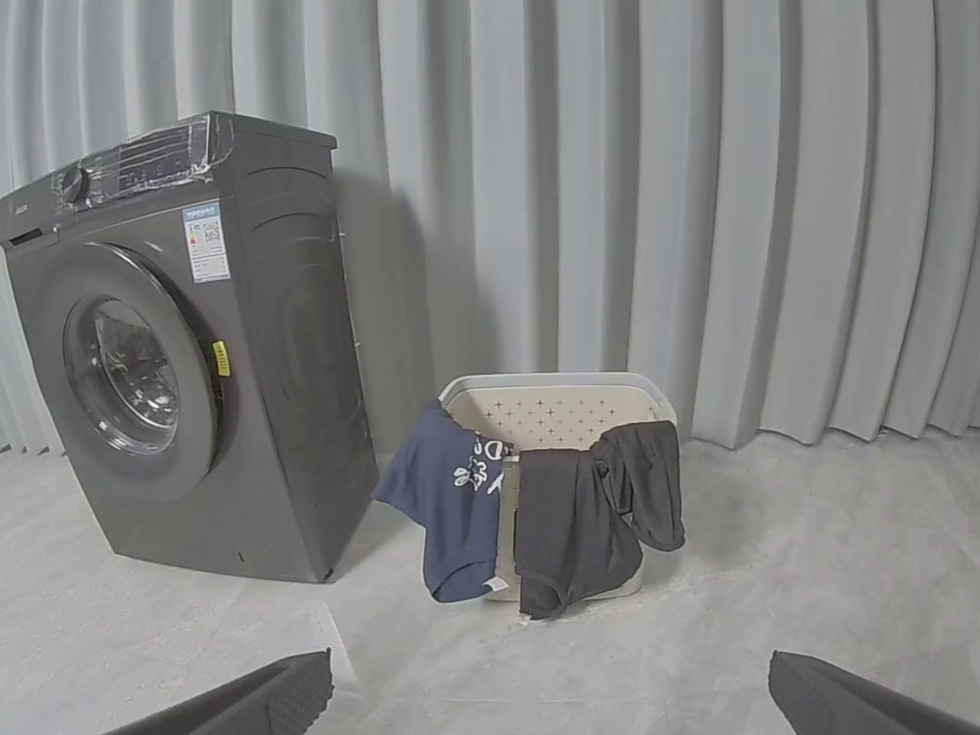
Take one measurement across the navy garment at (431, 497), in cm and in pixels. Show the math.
Real size ≈ 20.6 cm
Opposite edges: (387, 469), (497, 539)
Size in pixels = √((497 − 387)² + (539 − 469)²) = 130 px
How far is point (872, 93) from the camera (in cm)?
86.8
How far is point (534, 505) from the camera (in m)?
0.69
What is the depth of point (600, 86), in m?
0.90
